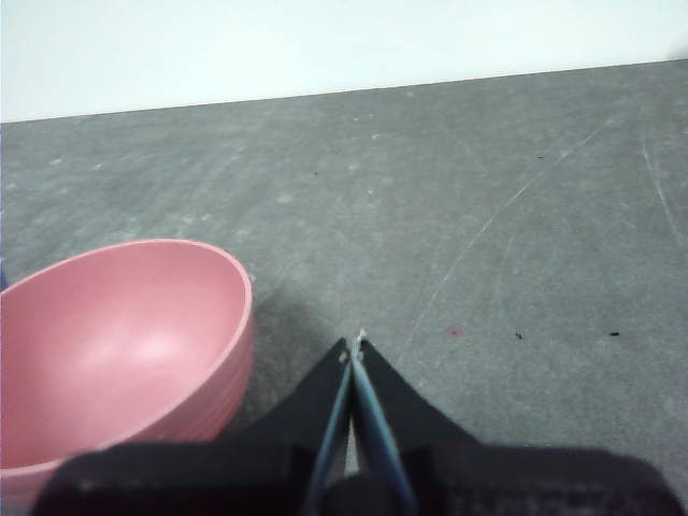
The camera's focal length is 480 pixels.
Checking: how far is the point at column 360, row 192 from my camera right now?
18.2 inches

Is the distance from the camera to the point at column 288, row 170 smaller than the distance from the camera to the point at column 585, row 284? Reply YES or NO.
NO

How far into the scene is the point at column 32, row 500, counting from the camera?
6.6 inches

